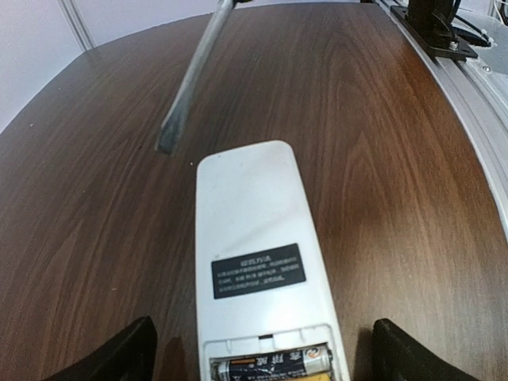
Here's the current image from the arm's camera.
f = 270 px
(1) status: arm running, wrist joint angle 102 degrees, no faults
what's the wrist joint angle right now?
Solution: 102 degrees
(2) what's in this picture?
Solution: a white remote control lies face down on a dark brown wooden surface with batteries showing, a metal rod above it and black gripper fingertips at the bottom.
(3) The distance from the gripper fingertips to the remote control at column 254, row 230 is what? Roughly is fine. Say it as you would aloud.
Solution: four centimetres
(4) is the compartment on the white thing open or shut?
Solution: it's open, with its insides showing.
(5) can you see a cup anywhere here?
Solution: no, there's no cup in view.
